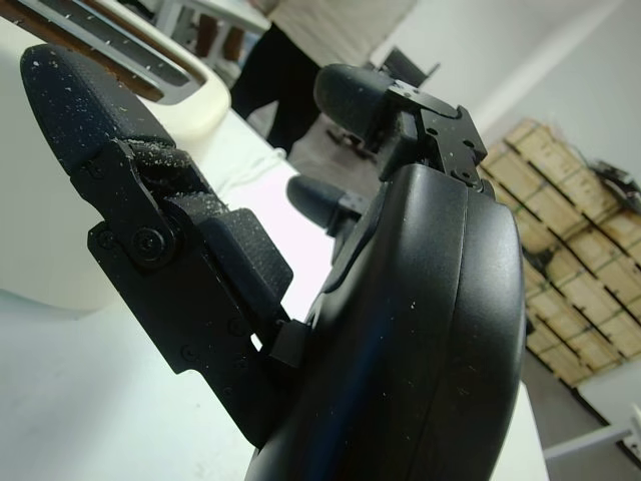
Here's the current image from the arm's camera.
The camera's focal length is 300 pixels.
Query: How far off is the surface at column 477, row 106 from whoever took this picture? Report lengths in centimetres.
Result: Its depth is about 299.4 centimetres.
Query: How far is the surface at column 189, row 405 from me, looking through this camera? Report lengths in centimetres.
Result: Roughly 22.5 centimetres from the viewpoint.
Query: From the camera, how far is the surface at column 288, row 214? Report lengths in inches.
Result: Maybe 19.1 inches.
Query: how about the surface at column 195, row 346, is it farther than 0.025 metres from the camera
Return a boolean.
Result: true
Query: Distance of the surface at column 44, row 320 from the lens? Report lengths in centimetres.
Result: Close to 21.0 centimetres.
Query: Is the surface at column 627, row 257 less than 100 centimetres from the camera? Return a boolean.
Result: false
